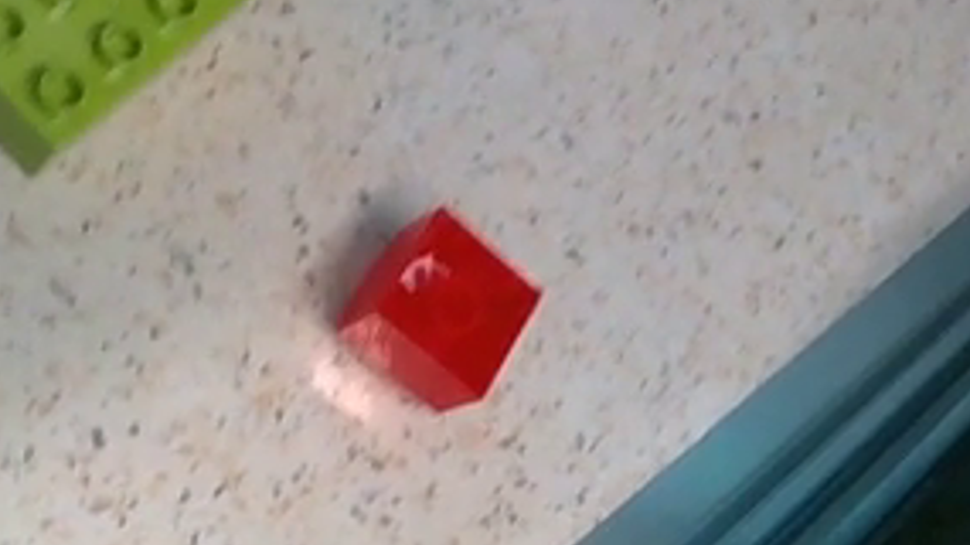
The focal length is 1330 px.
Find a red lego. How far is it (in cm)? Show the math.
Position in the image: (440, 308)
Opposite edges: (371, 261), (505, 361)
Apparent size = √((505 − 371)² + (361 − 261)²) = 167 px
Real size ≈ 3.6 cm
Distance from the camera = focal length × real size ÷ apparent size = 1330 × 3.6 ÷ 167 = 28.7 cm
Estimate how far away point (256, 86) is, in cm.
29.9
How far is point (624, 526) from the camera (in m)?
0.33
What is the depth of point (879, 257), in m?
0.41
